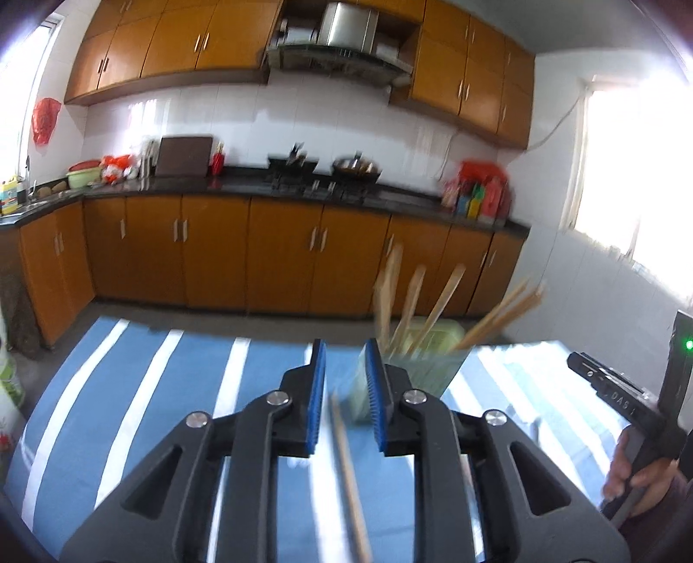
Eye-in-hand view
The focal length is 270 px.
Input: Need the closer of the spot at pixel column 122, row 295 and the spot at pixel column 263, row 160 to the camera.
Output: the spot at pixel column 122, row 295
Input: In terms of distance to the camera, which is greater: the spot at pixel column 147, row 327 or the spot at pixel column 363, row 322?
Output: the spot at pixel column 363, row 322
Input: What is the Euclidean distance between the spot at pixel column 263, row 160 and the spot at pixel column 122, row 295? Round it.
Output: 1.3 m
